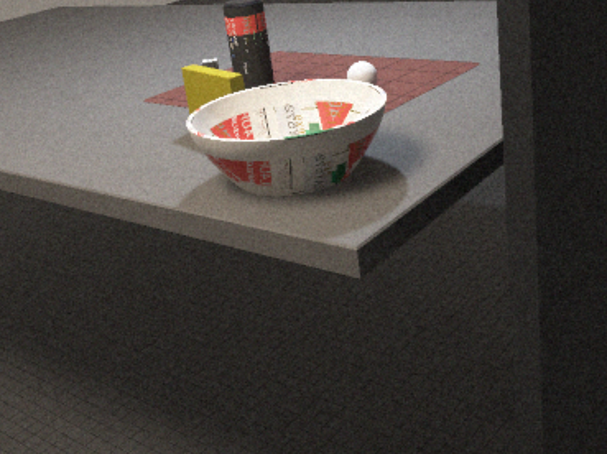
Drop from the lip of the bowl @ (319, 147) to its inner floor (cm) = 6.1
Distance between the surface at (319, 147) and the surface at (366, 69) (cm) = 34.8
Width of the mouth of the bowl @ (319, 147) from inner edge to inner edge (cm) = 18.7
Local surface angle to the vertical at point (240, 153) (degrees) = 20
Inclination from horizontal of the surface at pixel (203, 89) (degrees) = 90
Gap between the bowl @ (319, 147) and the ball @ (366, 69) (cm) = 16.9
